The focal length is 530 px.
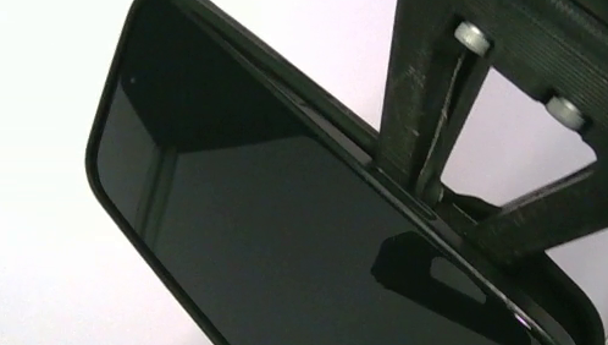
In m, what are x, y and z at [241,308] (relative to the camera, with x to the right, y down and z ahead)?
(-0.017, 0.038, 0.145)

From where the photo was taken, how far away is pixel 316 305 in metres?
0.13

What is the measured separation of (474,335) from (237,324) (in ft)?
0.23

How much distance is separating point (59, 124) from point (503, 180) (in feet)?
1.23

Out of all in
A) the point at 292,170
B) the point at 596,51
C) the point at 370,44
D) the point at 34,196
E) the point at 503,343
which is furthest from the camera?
the point at 370,44

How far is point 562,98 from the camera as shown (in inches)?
3.34

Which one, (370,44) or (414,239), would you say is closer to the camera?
(414,239)

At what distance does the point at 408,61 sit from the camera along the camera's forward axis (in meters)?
0.10

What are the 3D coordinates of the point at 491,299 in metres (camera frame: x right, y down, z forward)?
(0.037, 0.025, 0.099)

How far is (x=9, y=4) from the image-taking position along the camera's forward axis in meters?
0.39

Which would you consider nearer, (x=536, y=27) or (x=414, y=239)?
(x=536, y=27)

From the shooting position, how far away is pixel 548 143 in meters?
0.49

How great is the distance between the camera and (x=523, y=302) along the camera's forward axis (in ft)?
0.32

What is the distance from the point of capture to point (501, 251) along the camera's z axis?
0.335 ft

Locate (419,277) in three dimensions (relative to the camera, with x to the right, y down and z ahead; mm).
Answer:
(24, 22, 109)

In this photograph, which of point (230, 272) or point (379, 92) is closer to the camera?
point (230, 272)

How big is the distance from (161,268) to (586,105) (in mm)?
127

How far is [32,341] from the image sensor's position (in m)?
0.40

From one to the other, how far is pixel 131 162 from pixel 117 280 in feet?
0.90

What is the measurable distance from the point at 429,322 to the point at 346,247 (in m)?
0.03

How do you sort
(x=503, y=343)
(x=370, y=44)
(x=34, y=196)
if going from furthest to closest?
(x=370, y=44), (x=34, y=196), (x=503, y=343)

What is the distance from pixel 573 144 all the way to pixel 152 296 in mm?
409

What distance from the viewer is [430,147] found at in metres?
0.12
